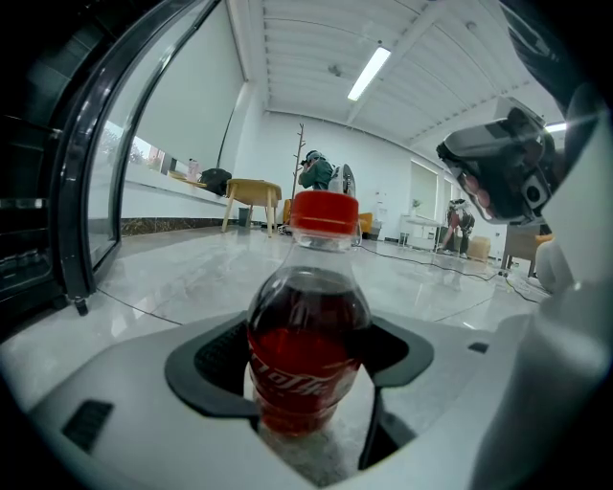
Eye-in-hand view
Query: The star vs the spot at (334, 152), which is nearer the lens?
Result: Not in frame
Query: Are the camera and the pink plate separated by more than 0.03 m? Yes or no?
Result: Pink plate not visible
